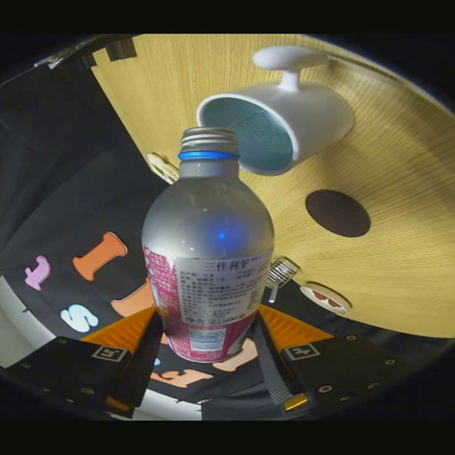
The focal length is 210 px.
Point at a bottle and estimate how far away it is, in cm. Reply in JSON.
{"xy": [207, 234], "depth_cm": 7.7}
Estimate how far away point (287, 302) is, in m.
0.642
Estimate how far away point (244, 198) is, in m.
0.085
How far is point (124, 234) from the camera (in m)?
0.617
